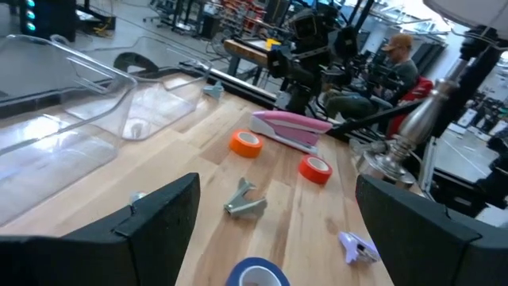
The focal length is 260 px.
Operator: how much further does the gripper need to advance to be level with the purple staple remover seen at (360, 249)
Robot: 174 mm
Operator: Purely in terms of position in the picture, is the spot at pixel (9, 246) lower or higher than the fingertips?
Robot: lower
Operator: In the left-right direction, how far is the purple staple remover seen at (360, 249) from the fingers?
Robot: 128 mm to the right
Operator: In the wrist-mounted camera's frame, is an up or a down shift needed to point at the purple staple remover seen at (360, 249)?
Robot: down
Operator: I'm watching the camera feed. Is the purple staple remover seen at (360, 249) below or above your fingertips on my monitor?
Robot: below
